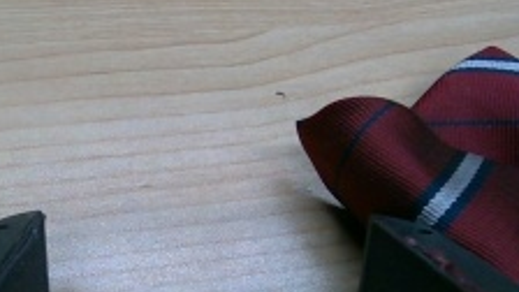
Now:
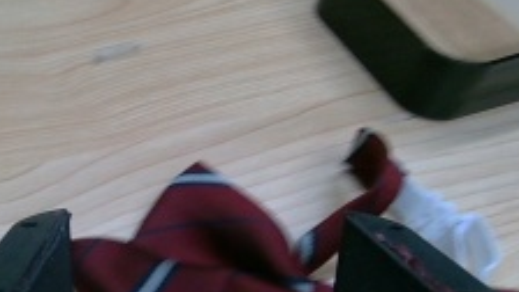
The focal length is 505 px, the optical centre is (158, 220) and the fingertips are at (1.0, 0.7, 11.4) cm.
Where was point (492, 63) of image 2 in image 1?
out of view
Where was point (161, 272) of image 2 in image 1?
[469, 165]
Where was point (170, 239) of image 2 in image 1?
[465, 135]
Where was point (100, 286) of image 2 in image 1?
[391, 168]
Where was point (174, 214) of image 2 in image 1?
[464, 106]
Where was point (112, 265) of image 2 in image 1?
[407, 143]
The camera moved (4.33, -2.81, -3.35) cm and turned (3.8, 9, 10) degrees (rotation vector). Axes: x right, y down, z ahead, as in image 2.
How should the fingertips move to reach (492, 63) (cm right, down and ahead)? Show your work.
Same point in image 1: out of view, so can't triangulate
Estimated depth ≈ 18.7 cm
Right of the camera ≈ 12.5 cm
Down from the camera ≈ -5.9 cm
Offset = (right, down, depth) - fingertips = (12.5, -5.9, 18.7) - (1.0, 0.7, 11.4) = (11.5, -6.6, 7.3) cm
Is that point where the fingertips would close? no
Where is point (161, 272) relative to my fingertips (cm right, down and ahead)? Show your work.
Same point in image 1: (469, 165)
Lens distortion: small
With the camera's turn undone = (469, 165) rotated by (-3.8, -9, -10) degrees = (357, 159)
Disparity in x = 357 - 161 = 196 px
Pixels from centre = 357 - 158 = 199 px
Depth = (focal length · move right - pixels from centre · move ahead) / disparity = (505 · 4.33 - 199 · (-3.35)) / 196 = (2186.65 - (-666.65)) / 196 = 2853.3 / 196 = 14.6 cm
Right of the camera = (x - centre x) · depth / focal length = (161 - 158) · 14.6 / 505 = 0.1 cm
Down from the camera = (y - centre y) · depth / focal length = (272 - 220) · 14.6 / 505 = 1.5 cm
Offset = (right, down, depth) - fingertips = (0.1, 1.5, 14.6) - (1.0, 0.7, 11.4) = (-0.9, 0.8, 3.2) cm
Is that point where the fingertips would close? no
